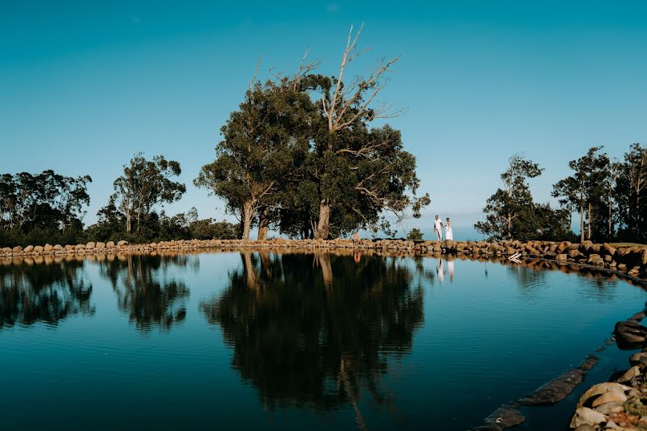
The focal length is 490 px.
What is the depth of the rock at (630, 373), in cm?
615.2
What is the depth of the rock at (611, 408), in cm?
507.8
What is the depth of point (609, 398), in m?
5.258
